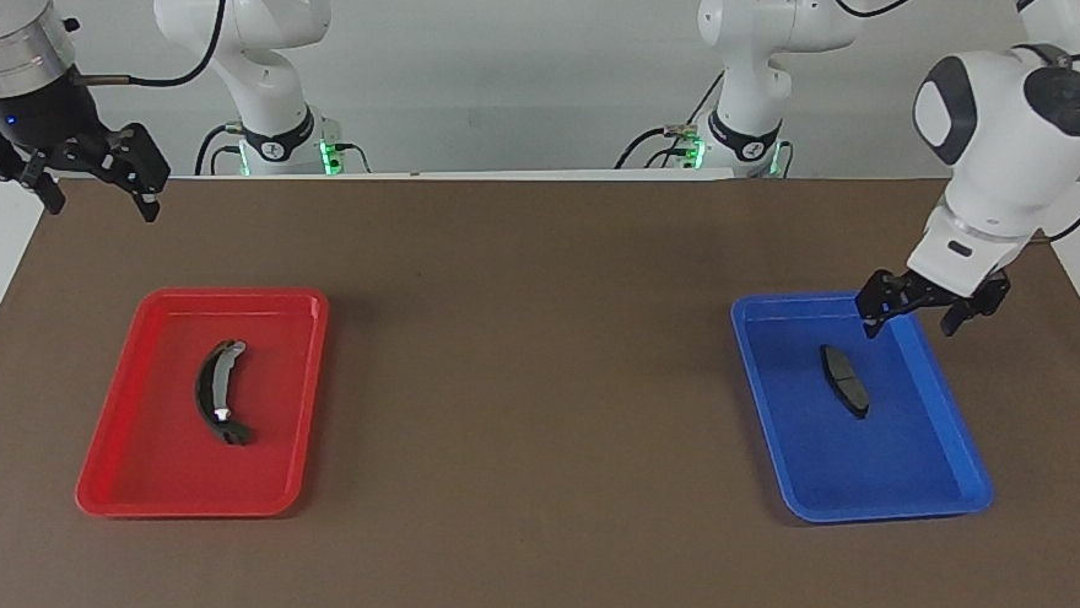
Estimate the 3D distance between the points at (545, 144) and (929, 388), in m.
1.24
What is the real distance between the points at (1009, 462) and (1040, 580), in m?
0.15
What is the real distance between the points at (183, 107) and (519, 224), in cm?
112.0
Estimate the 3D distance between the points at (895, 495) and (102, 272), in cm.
113.5
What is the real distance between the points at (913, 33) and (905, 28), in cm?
2.6
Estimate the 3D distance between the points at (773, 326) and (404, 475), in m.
0.56
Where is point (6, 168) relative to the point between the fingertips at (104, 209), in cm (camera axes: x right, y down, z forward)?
-5.8, -2.8, -5.2
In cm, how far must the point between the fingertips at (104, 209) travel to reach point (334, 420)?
38.6
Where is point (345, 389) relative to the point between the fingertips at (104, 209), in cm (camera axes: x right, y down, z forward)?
16.3, 19.7, 29.4
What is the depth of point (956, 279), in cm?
70.3
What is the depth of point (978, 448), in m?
0.96
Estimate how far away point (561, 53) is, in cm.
177.7
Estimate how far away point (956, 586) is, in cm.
87.5
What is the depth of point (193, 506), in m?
0.89
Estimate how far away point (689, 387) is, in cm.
102.4
